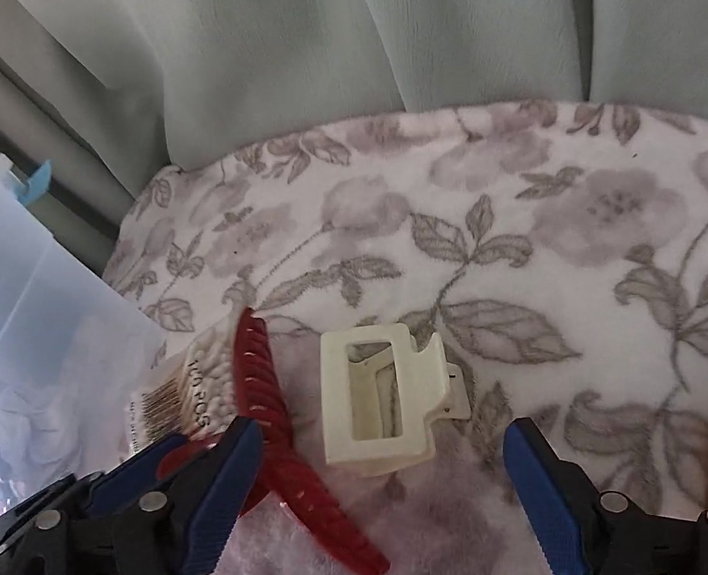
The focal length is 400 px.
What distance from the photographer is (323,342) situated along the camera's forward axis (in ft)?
0.48

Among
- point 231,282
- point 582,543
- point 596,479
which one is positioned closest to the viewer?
point 582,543

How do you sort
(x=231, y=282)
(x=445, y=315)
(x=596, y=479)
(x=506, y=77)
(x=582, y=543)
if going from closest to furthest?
(x=582, y=543), (x=596, y=479), (x=445, y=315), (x=506, y=77), (x=231, y=282)

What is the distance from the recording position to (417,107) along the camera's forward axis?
0.22 m

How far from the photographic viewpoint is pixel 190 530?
0.07 m

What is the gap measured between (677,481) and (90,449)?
30.6 centimetres

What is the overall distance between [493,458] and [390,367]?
0.161 ft

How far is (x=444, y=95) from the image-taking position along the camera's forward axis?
0.689 feet

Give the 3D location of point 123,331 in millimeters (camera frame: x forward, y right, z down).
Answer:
(221, -148, 26)

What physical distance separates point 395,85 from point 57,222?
1.375 feet

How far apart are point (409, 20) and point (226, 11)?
118 millimetres

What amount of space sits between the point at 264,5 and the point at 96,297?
20.3 cm

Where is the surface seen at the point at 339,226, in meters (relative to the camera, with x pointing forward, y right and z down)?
(0.224, -0.008, -0.035)

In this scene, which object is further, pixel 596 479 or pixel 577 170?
pixel 577 170

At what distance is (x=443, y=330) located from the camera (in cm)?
15.9

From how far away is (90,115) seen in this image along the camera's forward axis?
31.0cm

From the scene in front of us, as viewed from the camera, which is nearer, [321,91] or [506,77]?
[506,77]

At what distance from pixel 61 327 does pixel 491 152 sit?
0.26m

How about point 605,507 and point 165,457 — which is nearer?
point 605,507

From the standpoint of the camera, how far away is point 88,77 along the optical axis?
27.4 centimetres

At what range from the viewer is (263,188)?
0.952 ft

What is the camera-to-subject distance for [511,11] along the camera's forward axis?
142mm

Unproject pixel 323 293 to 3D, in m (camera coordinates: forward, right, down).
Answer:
(0.201, -0.016, 0.003)
